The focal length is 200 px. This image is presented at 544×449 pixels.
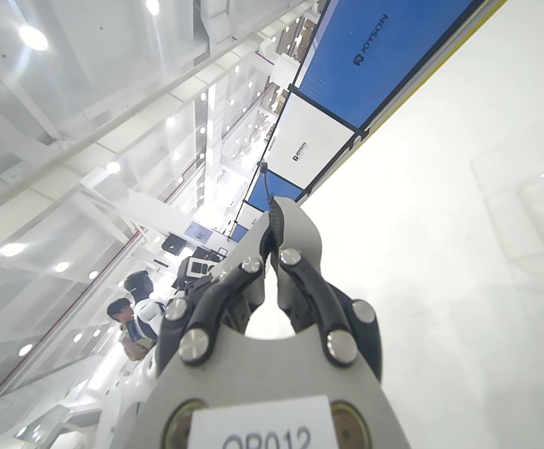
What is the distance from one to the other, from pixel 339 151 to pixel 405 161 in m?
2.744

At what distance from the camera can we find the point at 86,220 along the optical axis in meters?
6.201

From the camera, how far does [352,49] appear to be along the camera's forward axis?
6.101 ft

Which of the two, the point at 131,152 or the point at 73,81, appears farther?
the point at 131,152

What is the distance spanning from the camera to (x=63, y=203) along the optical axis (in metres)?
5.406

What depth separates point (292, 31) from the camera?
9.825 m

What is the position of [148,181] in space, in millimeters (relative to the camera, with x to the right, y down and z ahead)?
(-5039, -1342, 7496)

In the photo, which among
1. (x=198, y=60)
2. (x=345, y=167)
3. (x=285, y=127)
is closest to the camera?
(x=345, y=167)

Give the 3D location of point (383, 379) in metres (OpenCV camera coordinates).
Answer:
(0.096, 0.146, 0.170)

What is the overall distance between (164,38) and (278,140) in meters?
6.939

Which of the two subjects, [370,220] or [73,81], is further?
[73,81]

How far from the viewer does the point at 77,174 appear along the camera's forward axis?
5.279 m

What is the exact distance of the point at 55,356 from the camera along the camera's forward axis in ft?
21.316

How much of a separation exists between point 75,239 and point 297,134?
26.044 ft

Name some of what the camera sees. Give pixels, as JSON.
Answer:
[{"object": "thin black plastic zip tie", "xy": [263, 166]}]

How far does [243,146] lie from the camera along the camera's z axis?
9.196 meters

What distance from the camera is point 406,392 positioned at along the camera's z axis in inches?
5.90

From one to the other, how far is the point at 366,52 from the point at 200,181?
841.8 centimetres
